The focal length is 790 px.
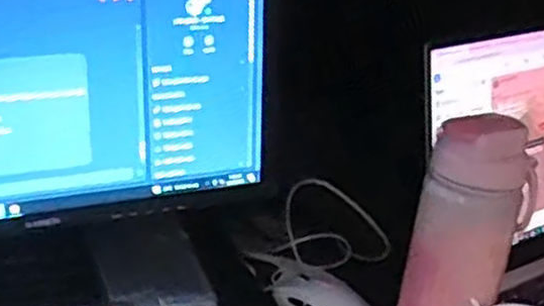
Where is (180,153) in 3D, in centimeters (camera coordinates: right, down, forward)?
(-8.3, 0.0, 70.4)

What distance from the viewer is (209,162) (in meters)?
0.718

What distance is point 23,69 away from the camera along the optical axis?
62.5cm

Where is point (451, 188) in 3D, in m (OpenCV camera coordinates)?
(0.131, 0.026, 0.592)

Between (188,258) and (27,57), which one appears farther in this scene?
(188,258)

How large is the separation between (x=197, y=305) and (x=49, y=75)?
23.1 cm

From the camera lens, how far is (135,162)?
0.684 m

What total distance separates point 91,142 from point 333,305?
25.5cm

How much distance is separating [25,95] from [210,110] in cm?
16.5

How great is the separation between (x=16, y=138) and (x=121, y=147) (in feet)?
0.294

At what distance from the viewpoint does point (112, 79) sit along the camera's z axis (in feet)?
2.162

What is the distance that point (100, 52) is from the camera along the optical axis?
0.649 metres

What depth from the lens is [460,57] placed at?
2.495 feet

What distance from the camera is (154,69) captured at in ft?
2.223

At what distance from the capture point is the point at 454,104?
75.9cm

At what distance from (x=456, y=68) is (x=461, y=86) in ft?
0.063

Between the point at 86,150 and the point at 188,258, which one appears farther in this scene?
the point at 188,258

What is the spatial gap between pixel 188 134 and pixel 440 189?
9.04 inches

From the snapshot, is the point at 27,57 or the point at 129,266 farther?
the point at 129,266

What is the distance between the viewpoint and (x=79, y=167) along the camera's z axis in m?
0.663

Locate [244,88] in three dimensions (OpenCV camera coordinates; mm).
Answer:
(-26, -58, 716)
